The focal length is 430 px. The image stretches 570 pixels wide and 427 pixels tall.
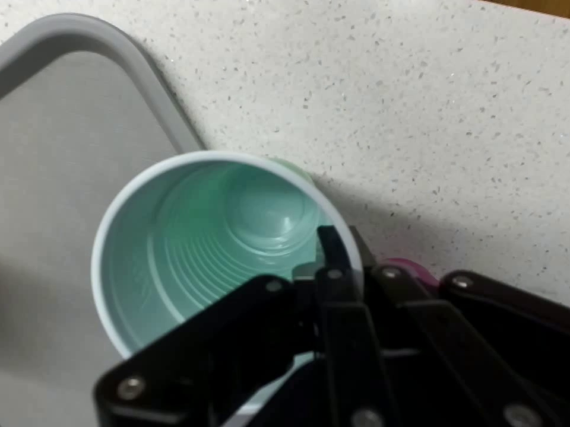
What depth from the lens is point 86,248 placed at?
0.307 metres

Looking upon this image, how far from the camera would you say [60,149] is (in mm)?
287

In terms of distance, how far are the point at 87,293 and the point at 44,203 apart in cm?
7.4

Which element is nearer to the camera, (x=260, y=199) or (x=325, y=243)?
(x=325, y=243)

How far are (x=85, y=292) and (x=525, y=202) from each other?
0.309 meters

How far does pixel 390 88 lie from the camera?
0.267 metres

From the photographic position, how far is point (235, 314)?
108 mm

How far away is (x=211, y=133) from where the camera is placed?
280 millimetres

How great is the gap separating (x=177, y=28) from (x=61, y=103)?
9.3cm

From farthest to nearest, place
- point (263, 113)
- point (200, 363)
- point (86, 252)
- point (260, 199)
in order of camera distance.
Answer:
point (86, 252)
point (263, 113)
point (260, 199)
point (200, 363)

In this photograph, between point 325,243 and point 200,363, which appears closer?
point 200,363

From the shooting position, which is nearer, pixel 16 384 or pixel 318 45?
pixel 318 45

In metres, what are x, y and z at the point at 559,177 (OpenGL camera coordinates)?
(0.168, 0.023, -0.276)

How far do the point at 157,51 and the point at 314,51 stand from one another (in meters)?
0.098

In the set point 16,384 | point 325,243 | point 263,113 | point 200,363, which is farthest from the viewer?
point 16,384

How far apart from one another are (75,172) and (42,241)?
0.198 ft

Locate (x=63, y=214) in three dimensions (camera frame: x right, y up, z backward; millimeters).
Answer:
(-158, -1, -300)

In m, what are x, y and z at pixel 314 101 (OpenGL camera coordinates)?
(0.018, 0.070, -0.271)

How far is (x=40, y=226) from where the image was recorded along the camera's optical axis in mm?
303

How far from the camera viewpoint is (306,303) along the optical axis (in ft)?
0.409

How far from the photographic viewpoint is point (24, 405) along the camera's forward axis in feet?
1.147

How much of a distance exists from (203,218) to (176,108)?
0.080 meters

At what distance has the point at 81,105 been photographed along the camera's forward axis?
278mm
